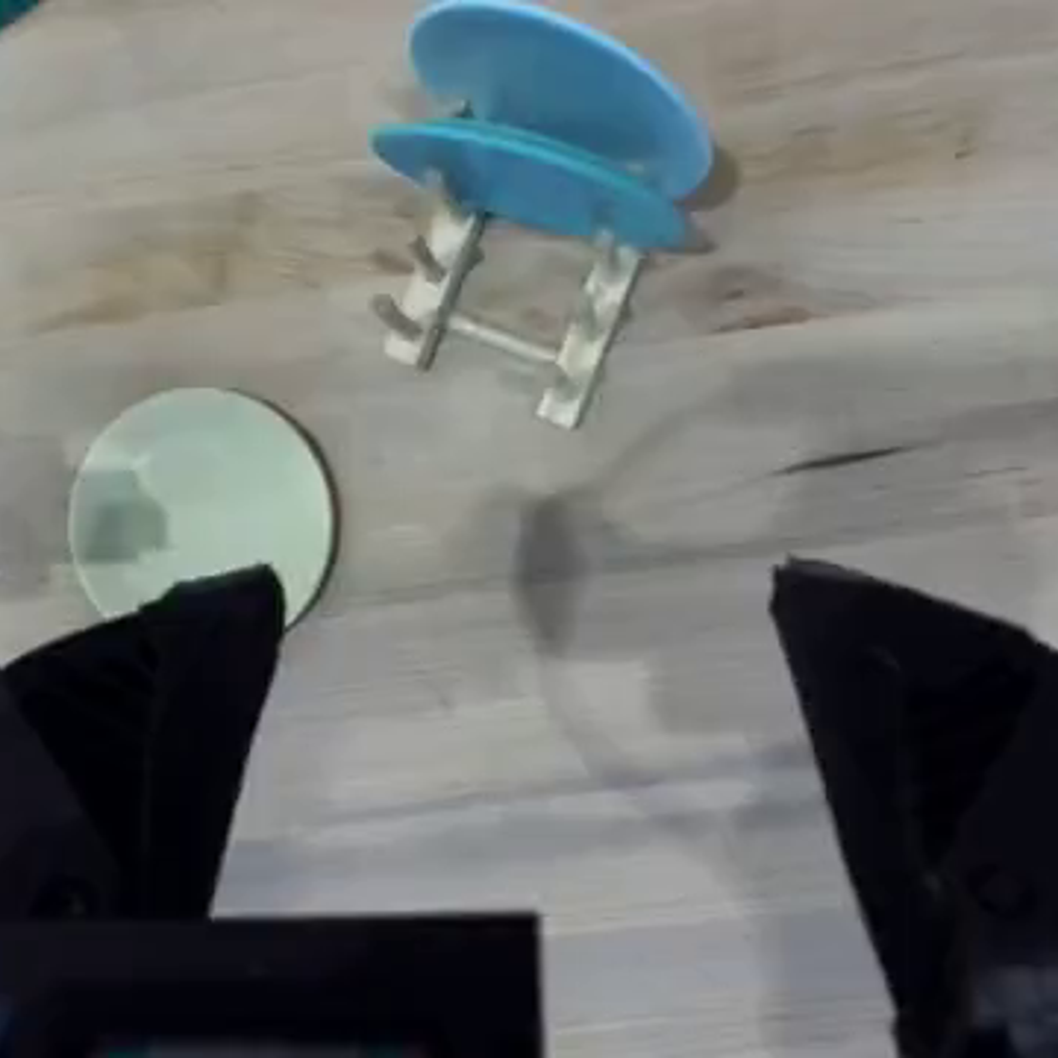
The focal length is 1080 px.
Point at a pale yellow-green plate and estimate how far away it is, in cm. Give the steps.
Location: (204, 486)
Opposite edges: (72, 498), (333, 510)
Size in the image = √((333 − 72)² + (510 − 498)²) = 261 px
Physical size ≈ 11.5 cm
Depth = focal length × physical size / size in the image = 1080 × 11.5 / 261 = 47.6 cm
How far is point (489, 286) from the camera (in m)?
0.448
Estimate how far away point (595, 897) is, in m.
0.443
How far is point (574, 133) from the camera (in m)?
0.397
